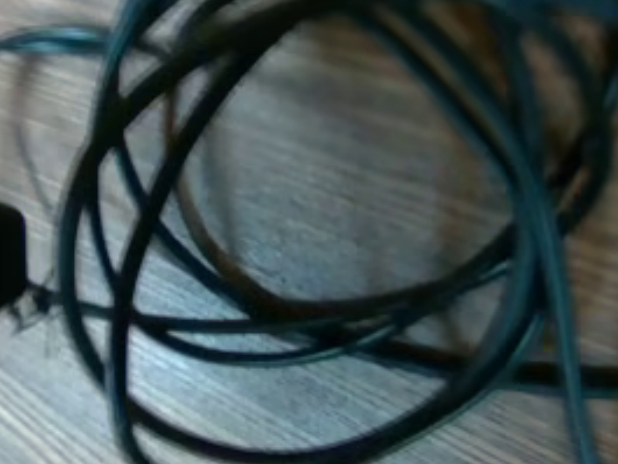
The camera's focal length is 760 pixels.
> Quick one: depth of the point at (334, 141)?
15.5cm.
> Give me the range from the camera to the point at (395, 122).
14.7cm.
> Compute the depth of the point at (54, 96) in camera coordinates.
19.7cm.
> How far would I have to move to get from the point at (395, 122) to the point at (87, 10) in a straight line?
8.7cm.
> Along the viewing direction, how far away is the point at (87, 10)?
18.4cm.
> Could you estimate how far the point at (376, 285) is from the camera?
15.6cm.
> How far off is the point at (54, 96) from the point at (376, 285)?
10.3cm.
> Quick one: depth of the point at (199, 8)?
16.4cm.
